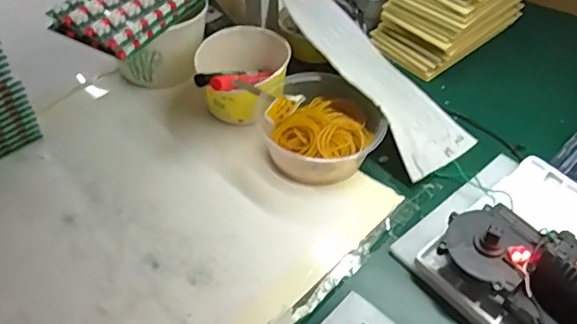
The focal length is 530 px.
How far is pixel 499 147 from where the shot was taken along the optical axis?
0.63m

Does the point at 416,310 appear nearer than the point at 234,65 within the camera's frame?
Yes

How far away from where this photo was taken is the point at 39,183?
58.3 cm

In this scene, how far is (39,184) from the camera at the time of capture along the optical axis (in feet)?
1.91

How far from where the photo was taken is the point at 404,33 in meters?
0.72

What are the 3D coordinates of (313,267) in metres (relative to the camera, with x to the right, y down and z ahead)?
(0.025, 0.102, 0.517)

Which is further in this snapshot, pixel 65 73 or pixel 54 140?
pixel 65 73

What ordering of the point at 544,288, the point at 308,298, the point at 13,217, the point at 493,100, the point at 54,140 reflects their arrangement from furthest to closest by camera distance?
the point at 493,100 → the point at 54,140 → the point at 13,217 → the point at 308,298 → the point at 544,288

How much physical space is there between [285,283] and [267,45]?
30.4cm

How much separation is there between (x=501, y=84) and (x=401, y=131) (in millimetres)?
264

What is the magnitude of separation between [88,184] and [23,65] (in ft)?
0.88

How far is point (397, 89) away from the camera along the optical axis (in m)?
0.66

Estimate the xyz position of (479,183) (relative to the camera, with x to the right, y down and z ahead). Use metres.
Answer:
(0.209, 0.024, 0.568)

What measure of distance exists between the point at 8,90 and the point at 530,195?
21.58 inches

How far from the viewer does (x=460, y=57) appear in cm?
72.7

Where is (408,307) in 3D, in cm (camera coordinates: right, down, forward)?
(11.3, 13.7, 49.5)

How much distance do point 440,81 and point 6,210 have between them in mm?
543

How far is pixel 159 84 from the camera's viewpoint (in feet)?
2.27

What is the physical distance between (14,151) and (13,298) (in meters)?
0.18

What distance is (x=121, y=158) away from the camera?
0.60m

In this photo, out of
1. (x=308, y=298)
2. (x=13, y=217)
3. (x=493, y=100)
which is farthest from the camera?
(x=493, y=100)

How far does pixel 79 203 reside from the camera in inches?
22.28

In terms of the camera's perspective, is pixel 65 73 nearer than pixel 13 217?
No
